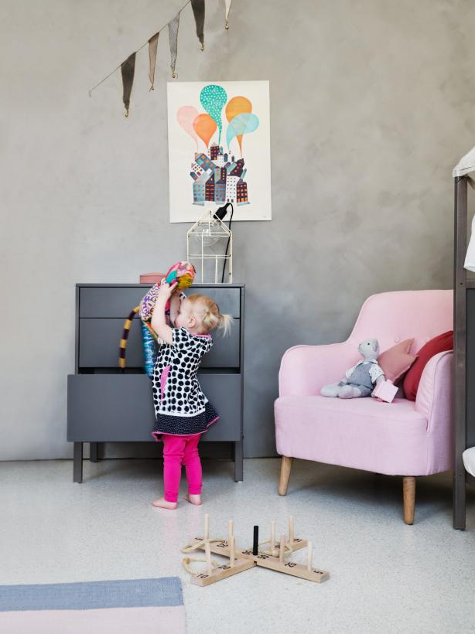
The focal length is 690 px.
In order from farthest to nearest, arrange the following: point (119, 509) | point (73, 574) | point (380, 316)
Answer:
point (380, 316) → point (119, 509) → point (73, 574)

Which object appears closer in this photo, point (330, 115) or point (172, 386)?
point (172, 386)

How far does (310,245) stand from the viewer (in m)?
3.43

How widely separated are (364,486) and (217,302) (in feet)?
3.23

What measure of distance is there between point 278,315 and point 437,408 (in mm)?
1245

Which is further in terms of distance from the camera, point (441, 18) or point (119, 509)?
point (441, 18)

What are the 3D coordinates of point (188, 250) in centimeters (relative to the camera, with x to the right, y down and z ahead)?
(-23, -32, 326)

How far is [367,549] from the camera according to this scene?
2.06 m

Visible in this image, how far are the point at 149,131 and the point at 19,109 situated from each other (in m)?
0.62

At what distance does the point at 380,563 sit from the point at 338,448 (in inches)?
22.9

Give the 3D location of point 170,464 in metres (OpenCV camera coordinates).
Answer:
(-0.25, 0.55, 2.56)

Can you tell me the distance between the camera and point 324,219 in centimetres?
343

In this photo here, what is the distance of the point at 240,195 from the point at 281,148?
0.31 m

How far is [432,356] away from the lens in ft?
8.44

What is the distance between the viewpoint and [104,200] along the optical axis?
131 inches

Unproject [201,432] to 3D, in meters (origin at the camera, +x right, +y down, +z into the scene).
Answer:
(-0.14, 0.44, 2.60)

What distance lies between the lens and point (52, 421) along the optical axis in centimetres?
331

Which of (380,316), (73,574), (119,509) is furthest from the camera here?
(380,316)

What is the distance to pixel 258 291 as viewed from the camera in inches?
135

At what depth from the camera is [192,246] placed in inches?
132

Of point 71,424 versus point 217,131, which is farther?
point 217,131

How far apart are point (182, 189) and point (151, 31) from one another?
775 millimetres

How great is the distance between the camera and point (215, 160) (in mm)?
3352
